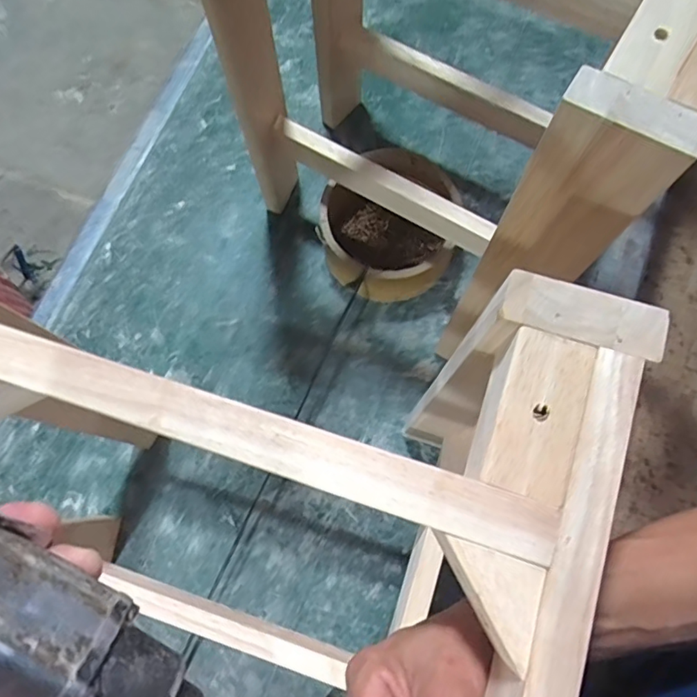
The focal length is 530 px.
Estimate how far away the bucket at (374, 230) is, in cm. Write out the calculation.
Edges: (389, 146), (389, 303)
Actual span ≈ 25.0 cm
Span in pixels = 303 - 146 = 157 px
Depth = focal length × actual span / span in pixels = 530 × 25.0 / 157 = 84.4 cm
